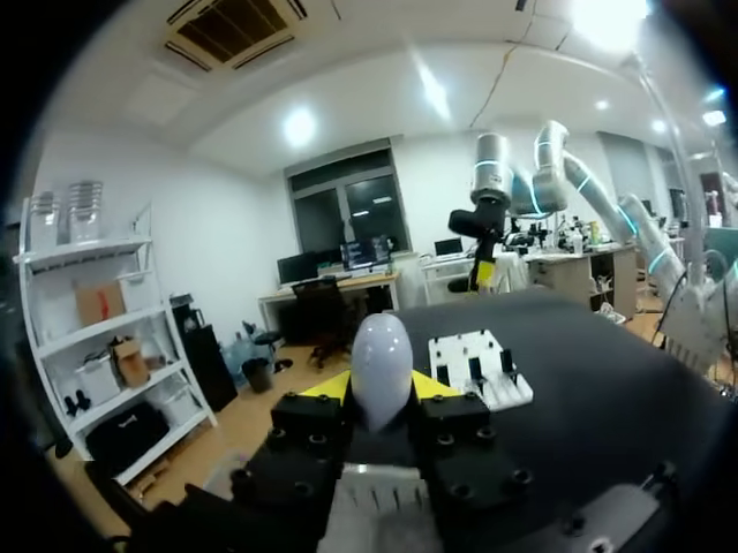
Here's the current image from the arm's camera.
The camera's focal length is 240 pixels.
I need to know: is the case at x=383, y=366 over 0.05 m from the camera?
yes

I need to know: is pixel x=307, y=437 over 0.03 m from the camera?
yes

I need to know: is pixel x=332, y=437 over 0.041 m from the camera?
yes

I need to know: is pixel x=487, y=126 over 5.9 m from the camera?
no

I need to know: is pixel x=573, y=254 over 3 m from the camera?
no

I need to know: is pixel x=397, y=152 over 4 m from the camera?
no

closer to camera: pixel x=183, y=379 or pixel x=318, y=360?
pixel x=183, y=379

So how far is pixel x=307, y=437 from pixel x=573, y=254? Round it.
2.1 m

